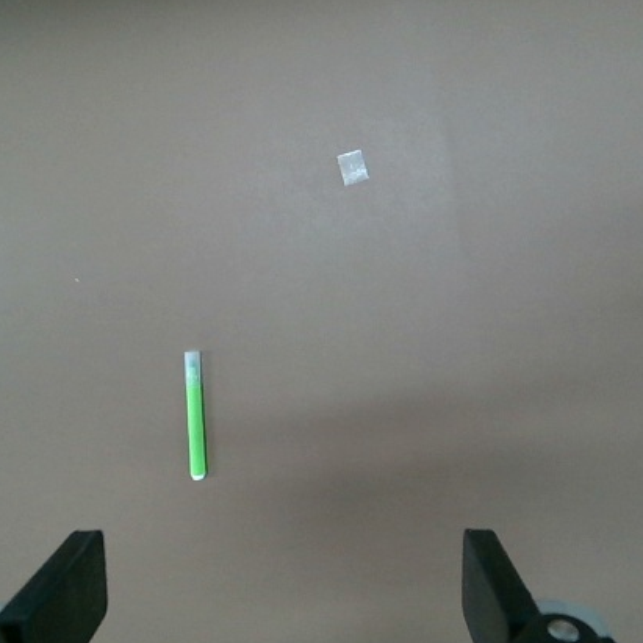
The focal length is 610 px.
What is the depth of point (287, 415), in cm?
61.1
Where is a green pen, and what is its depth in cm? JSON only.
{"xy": [194, 416], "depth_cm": 61.5}
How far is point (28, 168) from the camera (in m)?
0.618
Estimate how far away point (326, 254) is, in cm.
59.4
